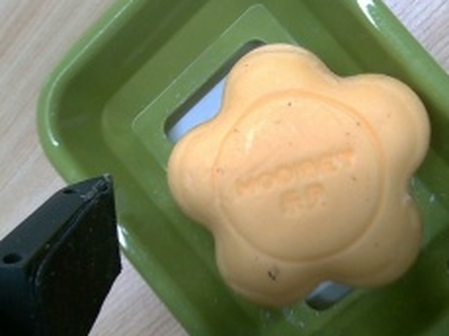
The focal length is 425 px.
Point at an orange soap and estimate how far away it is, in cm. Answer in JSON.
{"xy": [297, 174], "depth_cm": 9.1}
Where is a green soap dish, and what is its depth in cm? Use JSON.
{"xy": [121, 86], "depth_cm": 12.9}
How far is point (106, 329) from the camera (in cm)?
15.7
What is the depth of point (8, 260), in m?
0.06
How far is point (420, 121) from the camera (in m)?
0.09
